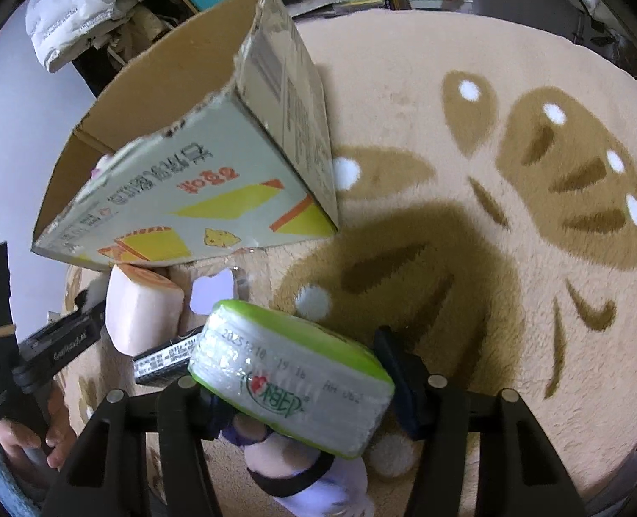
Relative to the camera, the beige patterned rug at (x=483, y=236) sits at a depth of 0.124 metres.
Measured from the camera, the spot at (x=228, y=323) is 0.074 metres away.
The segment joining the spot at (x=220, y=384) and the spot at (x=302, y=188) has a length of 0.077 metres.
The distance from the camera to the spot at (x=302, y=188) is 0.102 metres.
